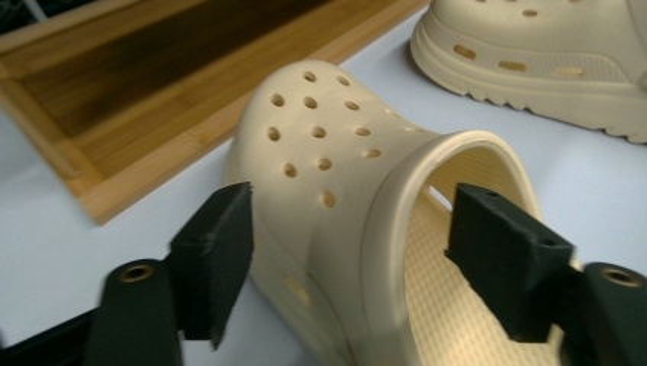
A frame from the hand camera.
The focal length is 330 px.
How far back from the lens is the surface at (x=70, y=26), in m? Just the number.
0.306
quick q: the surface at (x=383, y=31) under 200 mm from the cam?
no
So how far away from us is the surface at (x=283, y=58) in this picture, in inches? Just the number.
11.5
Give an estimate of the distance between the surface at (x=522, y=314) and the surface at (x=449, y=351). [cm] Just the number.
11.0
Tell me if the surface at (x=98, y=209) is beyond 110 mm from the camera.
yes
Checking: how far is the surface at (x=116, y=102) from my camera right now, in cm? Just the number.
25.1
